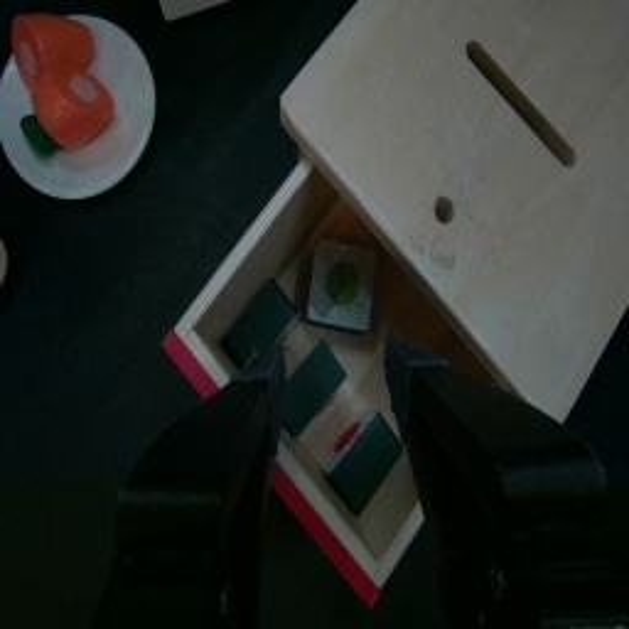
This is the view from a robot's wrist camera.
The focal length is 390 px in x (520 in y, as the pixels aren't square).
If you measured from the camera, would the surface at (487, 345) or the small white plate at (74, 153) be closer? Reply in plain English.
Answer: The surface at (487, 345), I think.
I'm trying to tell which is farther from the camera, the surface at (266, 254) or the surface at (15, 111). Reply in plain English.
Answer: The surface at (15, 111), I'd say.
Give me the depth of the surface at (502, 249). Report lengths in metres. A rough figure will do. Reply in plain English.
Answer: Depth: 0.15 m.
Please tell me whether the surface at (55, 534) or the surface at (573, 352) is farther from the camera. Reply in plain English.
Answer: The surface at (55, 534), I'd say.
